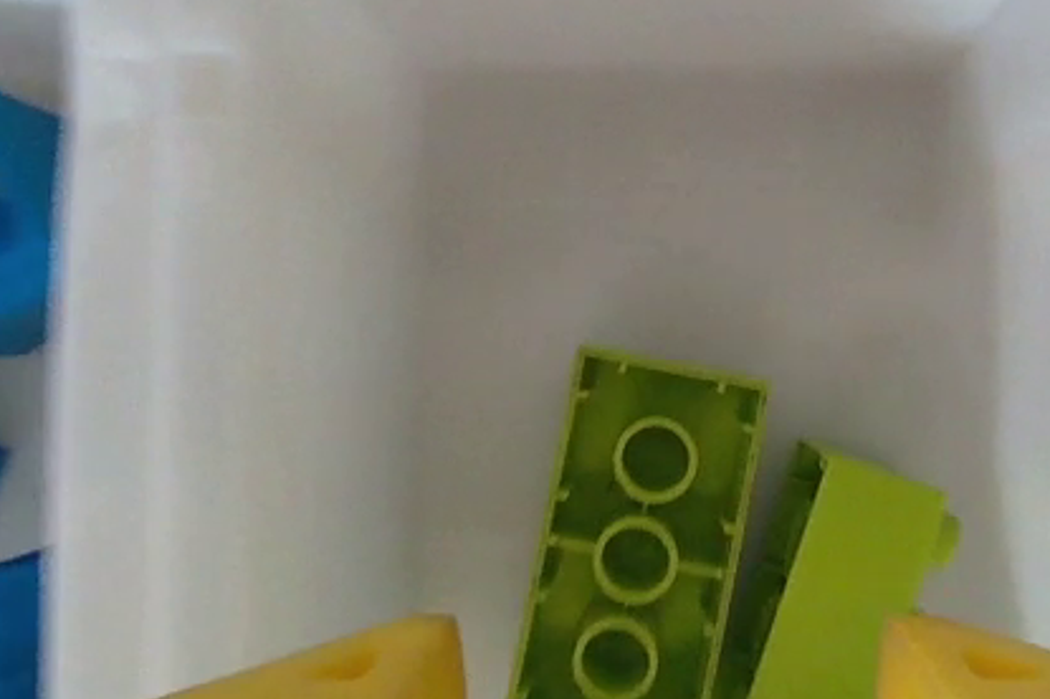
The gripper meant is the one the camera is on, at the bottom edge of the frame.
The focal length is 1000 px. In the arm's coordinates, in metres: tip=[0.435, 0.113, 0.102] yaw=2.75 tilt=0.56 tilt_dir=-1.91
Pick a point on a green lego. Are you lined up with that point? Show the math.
Green lego: pixel (661, 436)
Spot straight below the gripper: (681, 553)
Offset right in the image: about -0.003 m
Offset up in the image: about 0.018 m
Image right, in the arm's axes = (cos(yaw), sin(yaw)) = (cos(2.75), sin(2.75)) = (-0.924, 0.382)
Image up, in the arm's axes = (-sin(yaw), cos(yaw)) = (-0.382, -0.924)
Move = offset right * image right + offset up * image up = -0.003 * (-0.924, 0.382) + 0.018 * (-0.382, -0.924) = (-0.004, -0.018) m
New position = tip + move = (0.435, 0.113) + (-0.004, -0.018) = (0.431, 0.095) m
Length of the move = sqrt((-0.004)^2 + (-0.018)^2) = 0.018 m
Lined up (within 0.02 m)? 0.018 < 0.02, so yes
